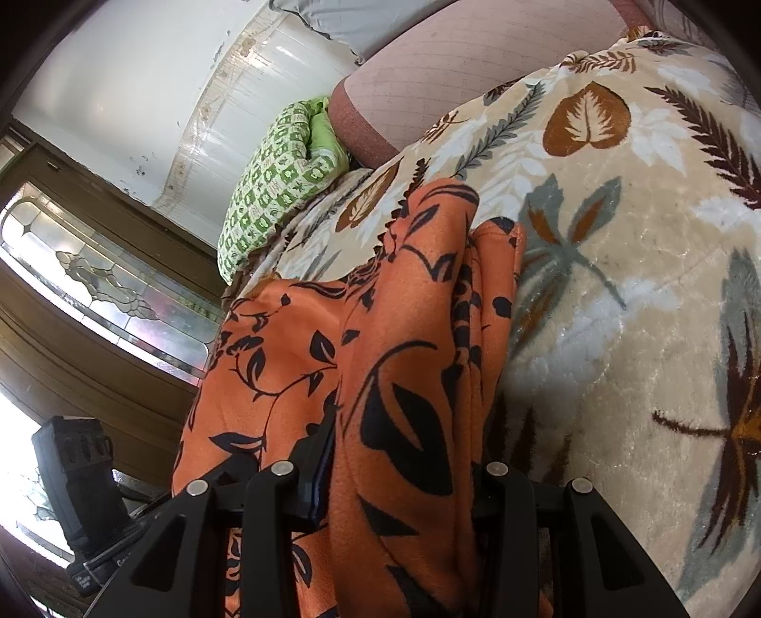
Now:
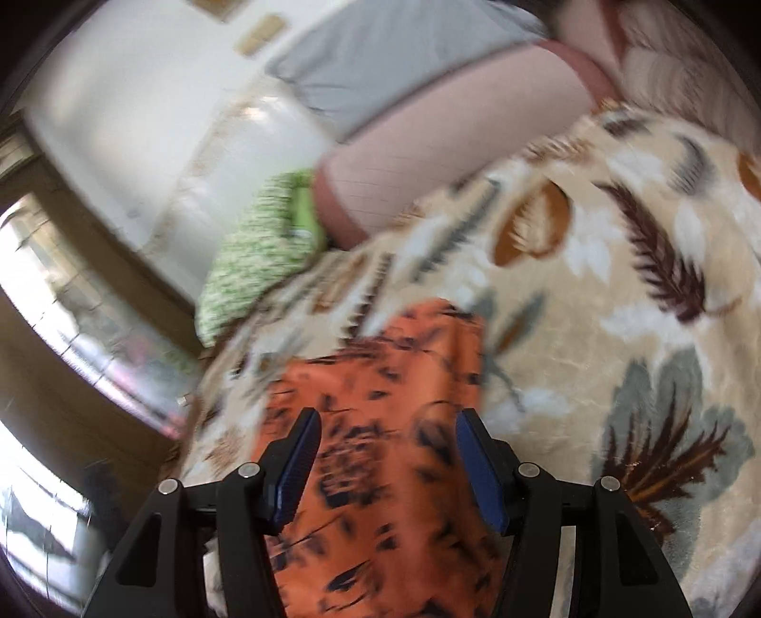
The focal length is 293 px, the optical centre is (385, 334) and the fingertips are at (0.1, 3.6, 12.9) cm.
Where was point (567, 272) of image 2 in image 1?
[637, 160]
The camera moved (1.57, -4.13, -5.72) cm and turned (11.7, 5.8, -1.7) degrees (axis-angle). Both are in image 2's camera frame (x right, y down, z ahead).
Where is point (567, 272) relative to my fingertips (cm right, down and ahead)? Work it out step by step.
Same point in image 1: (637, 160)
Lens distortion: too large to triangulate
Depth ≈ 23.3 cm
Right of the camera ≈ 17.2 cm
Down from the camera ≈ -5.9 cm
Offset = (right, down, depth) - fingertips = (17.2, -5.9, 23.3) - (0.1, 3.6, 12.9) = (17.1, -9.5, 10.4) cm
Between the fingers? no
